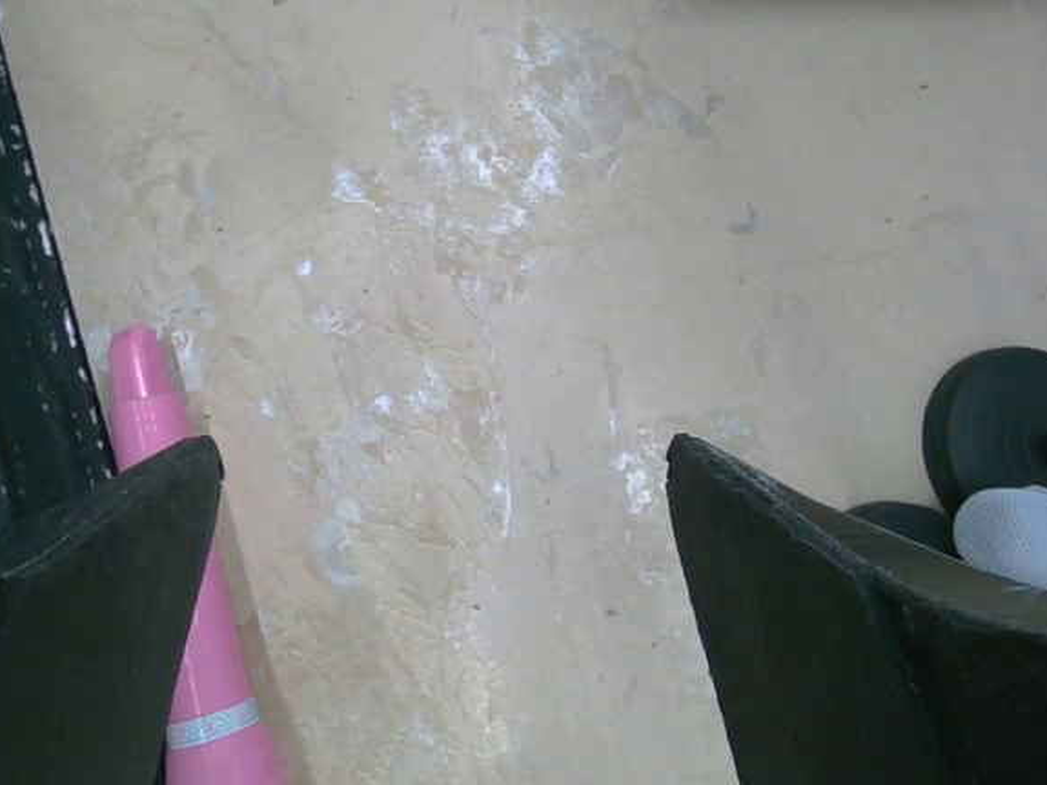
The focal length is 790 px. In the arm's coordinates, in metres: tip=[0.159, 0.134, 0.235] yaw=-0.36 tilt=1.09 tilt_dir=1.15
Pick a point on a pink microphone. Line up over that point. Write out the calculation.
Pink microphone: at (221, 749)
Where the gripper would land: (387, 548)
Offset right in the image ≈ -0.064 m
Offset up in the image ≈ -0.077 m
Image right, in the arm's axes = (cos(yaw), sin(yaw)) = (cos(-0.36), sin(-0.36)) = (0.936, -0.352)
Image up, in the arm's axes = (-sin(yaw), cos(yaw)) = (0.352, 0.936)
Move = offset right × image right + offset up × image up = -0.064 × (0.936, -0.352) + (-0.077) × (0.352, 0.936) = (-0.087, -0.050) m
New position = tip + move = (0.159, 0.134) + (-0.087, -0.050) = (0.072, 0.084) m
Distance to move = √((-0.087)² + (-0.050)²) = 0.100 m
Lined up before moving (within 0.02 m)? 0.100 ≥ 0.02, so no
